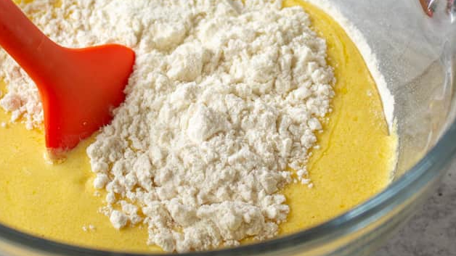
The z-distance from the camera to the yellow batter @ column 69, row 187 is 44.0 cm.
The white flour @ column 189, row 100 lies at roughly 44.6 cm from the camera.
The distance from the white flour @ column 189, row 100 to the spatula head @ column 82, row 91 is 3.7 cm.
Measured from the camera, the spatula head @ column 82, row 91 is 44.4 cm away.
